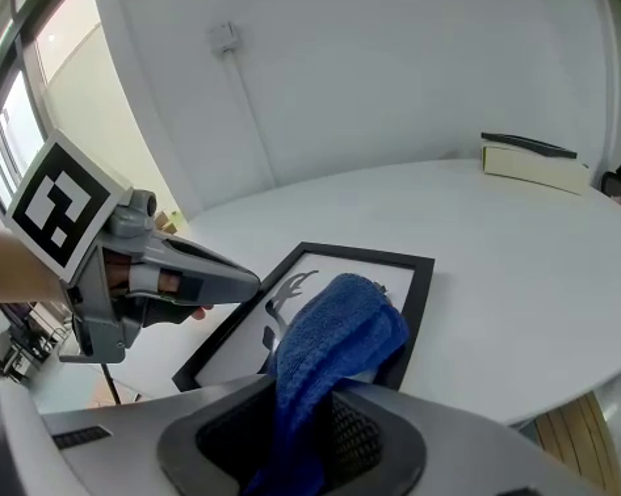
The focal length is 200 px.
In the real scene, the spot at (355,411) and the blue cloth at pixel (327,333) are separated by 39 millimetres, point to point.
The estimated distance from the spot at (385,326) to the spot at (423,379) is 50 millimetres.
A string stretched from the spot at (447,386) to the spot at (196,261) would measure 195 millimetres.
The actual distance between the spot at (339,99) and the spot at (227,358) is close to 672 millimetres.
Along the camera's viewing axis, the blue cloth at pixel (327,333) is 92 millimetres out.
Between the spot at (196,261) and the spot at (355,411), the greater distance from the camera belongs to the spot at (196,261).
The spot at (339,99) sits 524 millimetres from the camera.
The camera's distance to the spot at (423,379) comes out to 100 millimetres.
